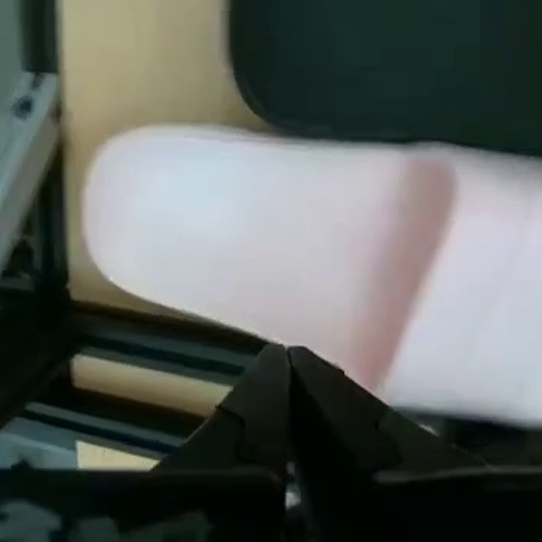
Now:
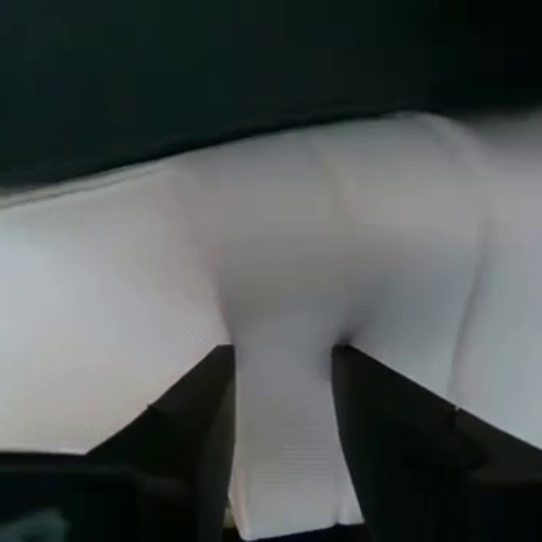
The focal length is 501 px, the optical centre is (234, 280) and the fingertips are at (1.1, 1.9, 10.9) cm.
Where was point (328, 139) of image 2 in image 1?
[532, 168]
